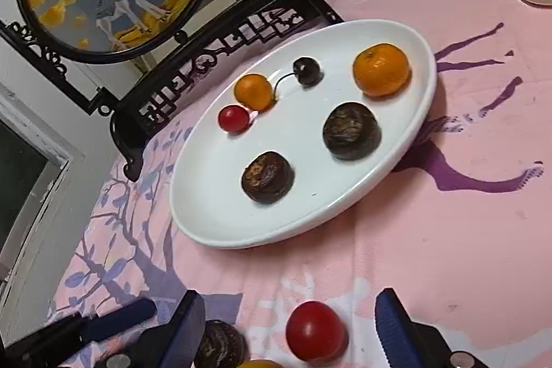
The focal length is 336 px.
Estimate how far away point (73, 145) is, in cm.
115.5
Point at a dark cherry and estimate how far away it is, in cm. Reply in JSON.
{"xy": [308, 70], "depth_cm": 30.6}
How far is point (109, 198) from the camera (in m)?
0.504
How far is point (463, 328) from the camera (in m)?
0.138
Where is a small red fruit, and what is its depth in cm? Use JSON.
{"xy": [233, 118], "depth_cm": 32.7}
